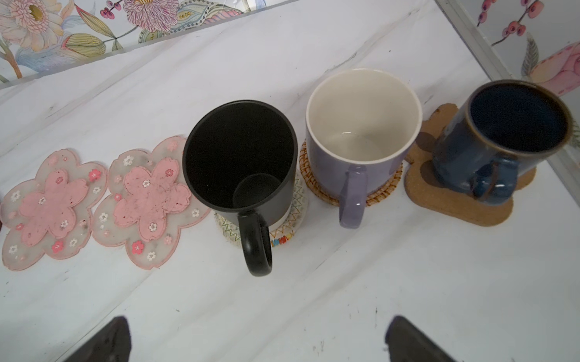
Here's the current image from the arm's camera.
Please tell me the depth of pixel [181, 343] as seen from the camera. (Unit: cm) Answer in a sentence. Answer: The estimated depth of pixel [181, 343] from the camera is 23.7 cm.
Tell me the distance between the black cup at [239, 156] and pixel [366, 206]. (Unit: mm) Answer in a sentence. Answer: The 3D distance between the black cup at [239, 156] and pixel [366, 206] comes to 138 mm.
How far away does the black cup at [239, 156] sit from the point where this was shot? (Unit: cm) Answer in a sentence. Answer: The black cup at [239, 156] lies at roughly 25.3 cm from the camera.
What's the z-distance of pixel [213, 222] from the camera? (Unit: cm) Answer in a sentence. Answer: Seen from the camera, pixel [213, 222] lies at a depth of 28.3 cm.
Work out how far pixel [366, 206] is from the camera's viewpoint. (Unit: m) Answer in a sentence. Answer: The depth of pixel [366, 206] is 0.279 m.
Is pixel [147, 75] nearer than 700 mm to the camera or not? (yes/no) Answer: yes
